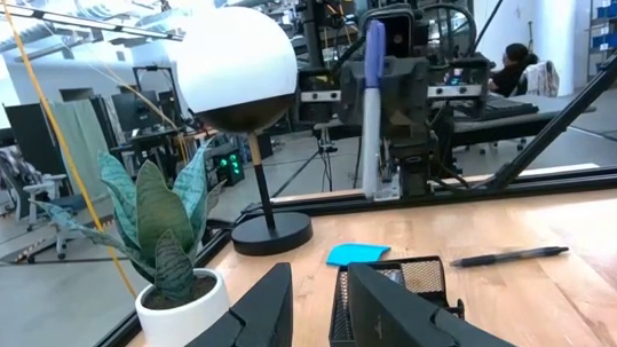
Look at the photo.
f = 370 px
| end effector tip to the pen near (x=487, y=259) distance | 445 mm |
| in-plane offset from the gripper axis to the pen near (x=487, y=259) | 251 mm to the right, then 166 mm down |
